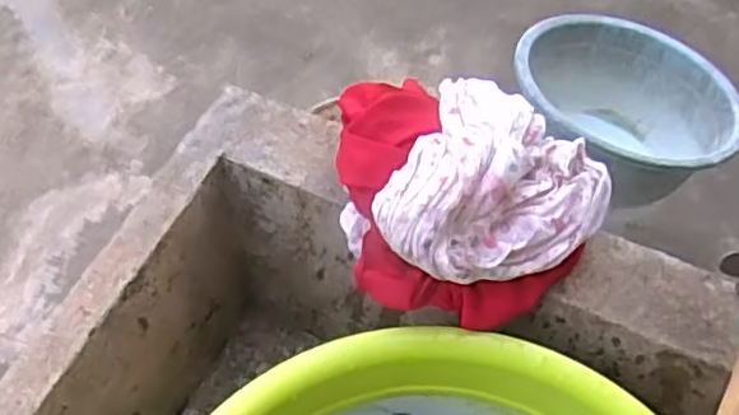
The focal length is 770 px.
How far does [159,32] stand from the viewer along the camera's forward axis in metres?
2.131

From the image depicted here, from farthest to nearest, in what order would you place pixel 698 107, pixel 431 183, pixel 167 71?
pixel 167 71, pixel 698 107, pixel 431 183

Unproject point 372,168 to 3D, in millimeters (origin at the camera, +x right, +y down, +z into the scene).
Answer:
(2, -29, 576)

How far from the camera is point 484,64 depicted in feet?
6.739

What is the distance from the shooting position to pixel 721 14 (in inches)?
89.88

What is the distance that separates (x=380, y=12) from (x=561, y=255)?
1562mm

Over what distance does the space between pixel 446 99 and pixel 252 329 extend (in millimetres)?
350

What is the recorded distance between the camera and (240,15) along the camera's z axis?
211.3cm

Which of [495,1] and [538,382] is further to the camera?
[495,1]

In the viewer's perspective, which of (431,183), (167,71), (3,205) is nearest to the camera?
(431,183)

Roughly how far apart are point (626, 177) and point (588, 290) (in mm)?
836

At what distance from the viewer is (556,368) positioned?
23.85 inches

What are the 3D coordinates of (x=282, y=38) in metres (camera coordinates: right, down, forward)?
(-0.230, -0.445, 2.029)

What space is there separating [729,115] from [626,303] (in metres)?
0.879

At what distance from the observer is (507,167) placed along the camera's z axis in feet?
1.768

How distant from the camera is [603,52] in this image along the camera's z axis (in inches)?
60.43

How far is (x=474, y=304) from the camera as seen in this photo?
593mm

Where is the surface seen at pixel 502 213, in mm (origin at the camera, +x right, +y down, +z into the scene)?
(98, 4, 569)

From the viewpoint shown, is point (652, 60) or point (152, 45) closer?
point (652, 60)

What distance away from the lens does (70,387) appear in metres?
0.596

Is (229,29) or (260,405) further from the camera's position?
(229,29)

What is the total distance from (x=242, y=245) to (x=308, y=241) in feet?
0.279

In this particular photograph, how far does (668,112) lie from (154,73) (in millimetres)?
1246
